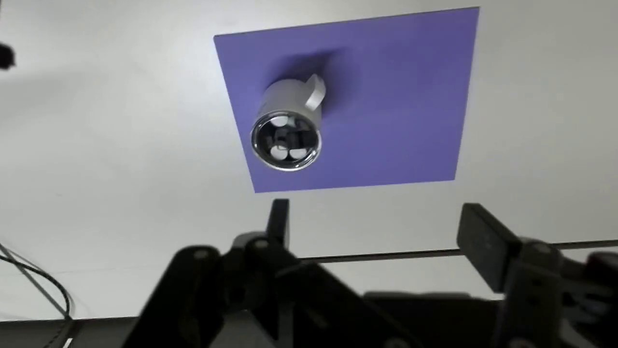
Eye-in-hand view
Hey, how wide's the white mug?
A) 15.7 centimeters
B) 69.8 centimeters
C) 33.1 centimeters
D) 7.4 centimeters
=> D
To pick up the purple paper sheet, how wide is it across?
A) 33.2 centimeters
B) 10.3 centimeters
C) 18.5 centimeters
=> A
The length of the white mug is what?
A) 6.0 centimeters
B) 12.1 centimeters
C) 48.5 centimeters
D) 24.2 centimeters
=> B
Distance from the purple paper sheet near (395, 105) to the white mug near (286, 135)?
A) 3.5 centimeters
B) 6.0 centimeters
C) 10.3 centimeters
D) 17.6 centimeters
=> D
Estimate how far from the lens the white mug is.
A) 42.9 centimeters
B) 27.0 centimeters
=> A
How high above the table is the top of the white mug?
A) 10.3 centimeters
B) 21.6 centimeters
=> A
